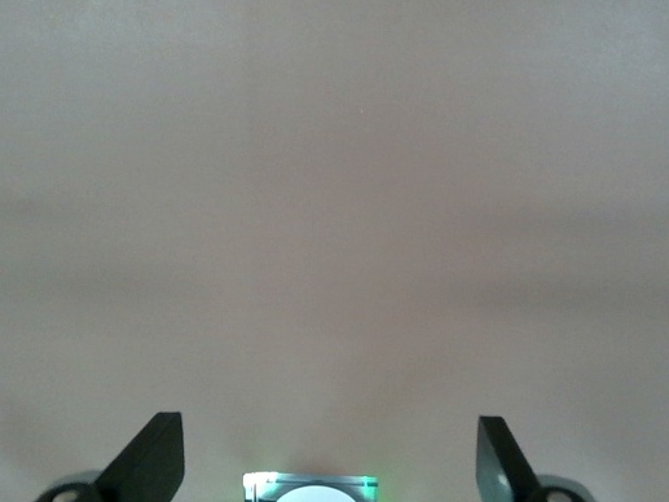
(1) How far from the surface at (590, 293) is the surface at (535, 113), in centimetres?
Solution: About 24.7cm.
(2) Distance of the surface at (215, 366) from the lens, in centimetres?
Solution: About 69.3cm.
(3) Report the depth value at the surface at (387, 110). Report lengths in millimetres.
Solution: About 571mm.
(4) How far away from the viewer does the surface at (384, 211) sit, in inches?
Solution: About 24.0in.
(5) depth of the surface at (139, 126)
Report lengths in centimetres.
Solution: About 59.2cm.
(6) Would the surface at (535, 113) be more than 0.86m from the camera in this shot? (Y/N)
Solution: N.
